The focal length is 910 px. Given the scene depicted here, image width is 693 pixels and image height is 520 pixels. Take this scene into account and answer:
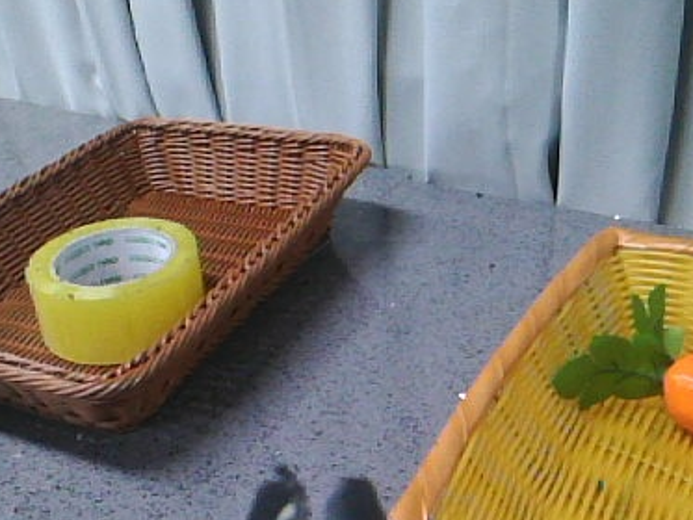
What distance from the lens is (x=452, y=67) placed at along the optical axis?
28.27 inches

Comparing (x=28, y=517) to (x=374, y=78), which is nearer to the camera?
(x=28, y=517)

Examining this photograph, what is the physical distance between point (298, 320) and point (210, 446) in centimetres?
13.3

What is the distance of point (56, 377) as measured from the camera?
1.562 ft

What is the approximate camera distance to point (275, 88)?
2.792 ft

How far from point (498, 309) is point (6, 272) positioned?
0.36m

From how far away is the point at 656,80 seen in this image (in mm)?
663

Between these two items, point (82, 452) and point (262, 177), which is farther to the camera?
point (262, 177)

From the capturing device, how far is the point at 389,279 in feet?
2.15

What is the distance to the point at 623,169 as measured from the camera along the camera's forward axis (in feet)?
2.30

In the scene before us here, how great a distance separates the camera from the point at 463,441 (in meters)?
0.41

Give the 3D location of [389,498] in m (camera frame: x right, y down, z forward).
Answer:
(0.022, 0.123, 0.465)

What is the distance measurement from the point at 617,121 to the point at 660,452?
0.959 ft

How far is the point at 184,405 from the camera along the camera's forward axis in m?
0.54

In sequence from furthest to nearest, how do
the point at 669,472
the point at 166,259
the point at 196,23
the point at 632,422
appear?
the point at 196,23, the point at 166,259, the point at 632,422, the point at 669,472

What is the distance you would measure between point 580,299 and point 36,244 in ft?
1.35

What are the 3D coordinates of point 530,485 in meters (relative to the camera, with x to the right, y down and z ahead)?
(0.088, 0.108, 0.438)

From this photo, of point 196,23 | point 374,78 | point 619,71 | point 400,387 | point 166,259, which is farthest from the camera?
point 196,23

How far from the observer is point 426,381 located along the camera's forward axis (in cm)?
55.1

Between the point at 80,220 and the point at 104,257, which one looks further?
the point at 80,220

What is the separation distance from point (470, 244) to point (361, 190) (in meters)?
0.13

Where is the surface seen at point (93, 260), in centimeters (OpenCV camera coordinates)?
(-17.1, 0.1, 61.0)

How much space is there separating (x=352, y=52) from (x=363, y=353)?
1.038ft
